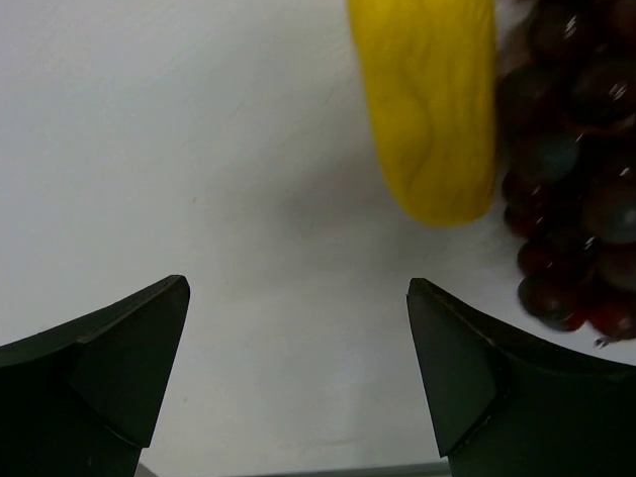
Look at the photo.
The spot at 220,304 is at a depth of 27.3 centimeters.
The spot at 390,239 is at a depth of 21.6 centimeters.
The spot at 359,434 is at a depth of 33.2 centimeters.
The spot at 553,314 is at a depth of 14.2 centimeters.
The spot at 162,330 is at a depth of 12.6 centimeters.
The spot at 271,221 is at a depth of 22.4 centimeters.
